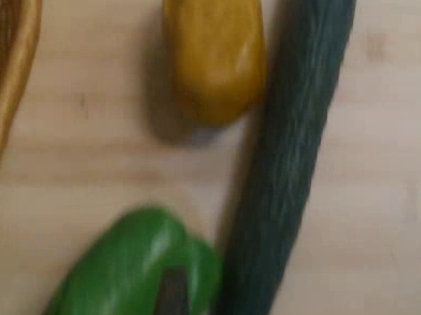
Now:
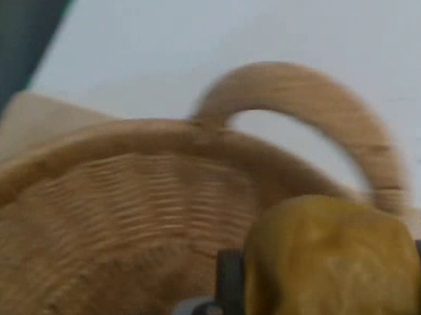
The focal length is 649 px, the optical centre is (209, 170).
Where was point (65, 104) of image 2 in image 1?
out of view
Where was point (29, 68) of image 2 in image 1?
out of view
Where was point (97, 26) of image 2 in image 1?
out of view
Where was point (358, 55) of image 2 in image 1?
out of view
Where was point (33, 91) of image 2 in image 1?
out of view
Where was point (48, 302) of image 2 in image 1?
out of view
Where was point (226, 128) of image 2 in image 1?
out of view
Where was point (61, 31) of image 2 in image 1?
out of view
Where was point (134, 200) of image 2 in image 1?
out of view
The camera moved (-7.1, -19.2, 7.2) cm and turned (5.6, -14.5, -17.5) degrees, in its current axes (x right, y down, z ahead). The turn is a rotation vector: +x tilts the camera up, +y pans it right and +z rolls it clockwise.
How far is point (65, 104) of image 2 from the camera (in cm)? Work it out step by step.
In image 1: out of view, so can't triangulate
Depth ~ 41.1 cm
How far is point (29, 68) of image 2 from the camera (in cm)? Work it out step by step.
In image 1: out of view, so can't triangulate
Depth ~ 45.5 cm
